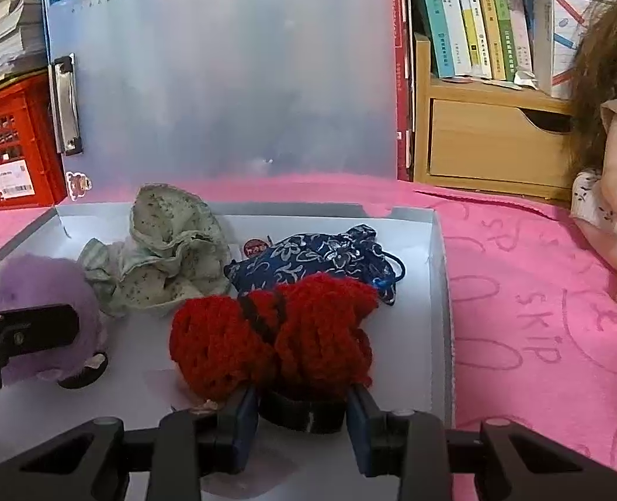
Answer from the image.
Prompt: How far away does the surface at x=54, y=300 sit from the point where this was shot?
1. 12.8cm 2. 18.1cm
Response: 2. 18.1cm

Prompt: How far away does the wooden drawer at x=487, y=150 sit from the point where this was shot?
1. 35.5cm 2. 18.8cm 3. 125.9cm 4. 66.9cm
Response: 1. 35.5cm

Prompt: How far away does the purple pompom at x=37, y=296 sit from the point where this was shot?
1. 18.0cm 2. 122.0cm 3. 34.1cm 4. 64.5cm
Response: 1. 18.0cm

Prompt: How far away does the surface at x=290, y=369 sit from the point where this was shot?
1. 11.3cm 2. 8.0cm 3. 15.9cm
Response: 3. 15.9cm

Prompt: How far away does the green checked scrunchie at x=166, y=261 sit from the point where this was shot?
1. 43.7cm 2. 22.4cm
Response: 2. 22.4cm

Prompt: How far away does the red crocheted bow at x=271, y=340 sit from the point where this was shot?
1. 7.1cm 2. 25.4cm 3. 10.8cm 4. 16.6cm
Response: 4. 16.6cm

